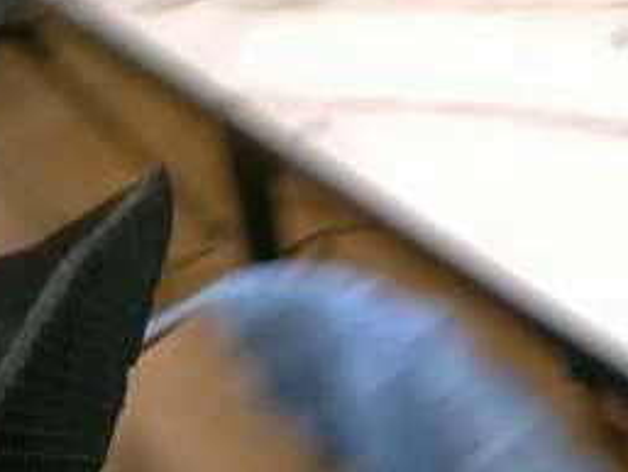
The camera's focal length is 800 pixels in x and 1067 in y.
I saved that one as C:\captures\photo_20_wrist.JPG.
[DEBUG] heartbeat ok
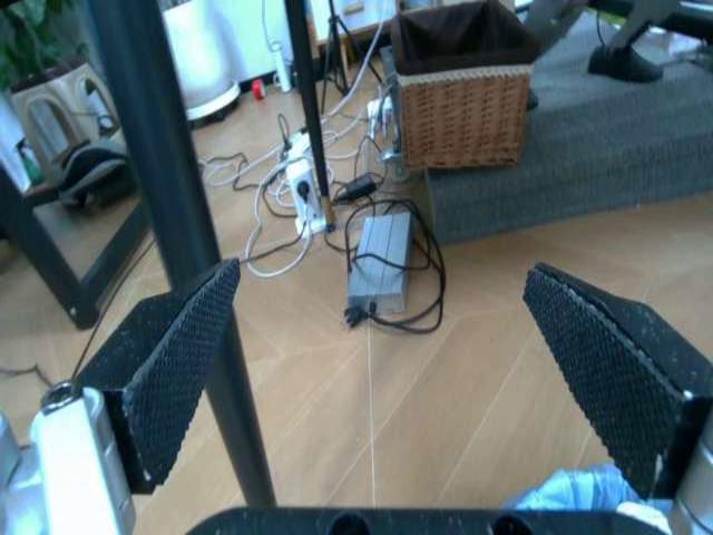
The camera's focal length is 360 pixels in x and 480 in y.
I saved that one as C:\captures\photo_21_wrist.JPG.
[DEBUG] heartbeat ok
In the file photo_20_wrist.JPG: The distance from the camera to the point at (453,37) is 396 millimeters.
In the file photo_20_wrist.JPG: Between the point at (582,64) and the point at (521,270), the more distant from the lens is the point at (582,64).
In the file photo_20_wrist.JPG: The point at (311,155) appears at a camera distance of 381 millimeters.
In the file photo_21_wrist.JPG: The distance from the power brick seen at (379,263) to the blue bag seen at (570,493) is 607 millimeters.
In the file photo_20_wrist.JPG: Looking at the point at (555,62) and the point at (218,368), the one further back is the point at (555,62).
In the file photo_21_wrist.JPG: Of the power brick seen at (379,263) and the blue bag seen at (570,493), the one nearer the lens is the blue bag.
